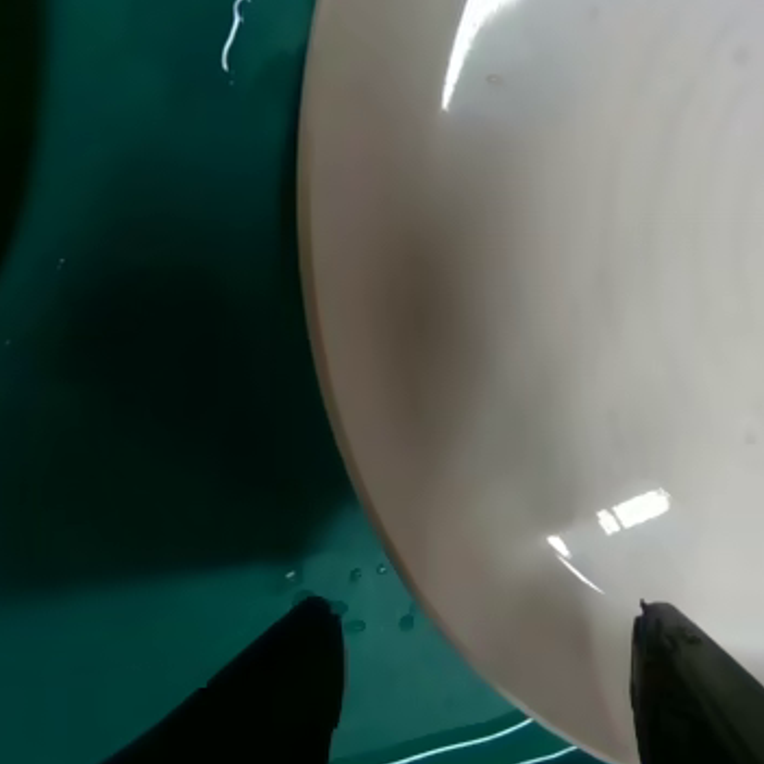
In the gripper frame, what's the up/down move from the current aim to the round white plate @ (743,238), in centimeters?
Up 4.5 centimeters
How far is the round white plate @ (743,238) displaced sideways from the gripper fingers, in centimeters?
Right 3.9 centimeters
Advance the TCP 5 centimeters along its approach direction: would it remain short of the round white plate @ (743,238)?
Nope
